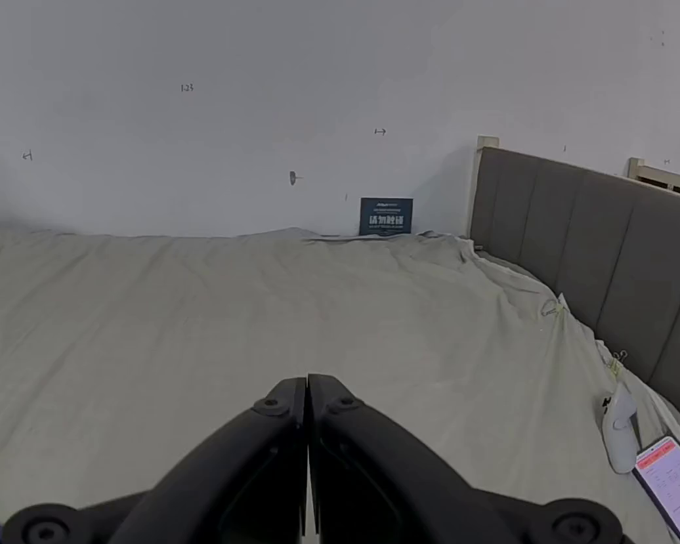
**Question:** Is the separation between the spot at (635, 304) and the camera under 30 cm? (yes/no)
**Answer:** No.

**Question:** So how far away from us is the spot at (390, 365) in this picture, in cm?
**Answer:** ~57.1 cm.

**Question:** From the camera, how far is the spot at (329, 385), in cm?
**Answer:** ~10.4 cm.

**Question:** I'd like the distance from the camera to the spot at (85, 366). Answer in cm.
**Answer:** ~48.6 cm.

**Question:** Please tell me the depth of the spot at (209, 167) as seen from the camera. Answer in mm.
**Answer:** ~1091 mm.

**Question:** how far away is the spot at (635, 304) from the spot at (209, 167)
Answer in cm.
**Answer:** ~114.9 cm.

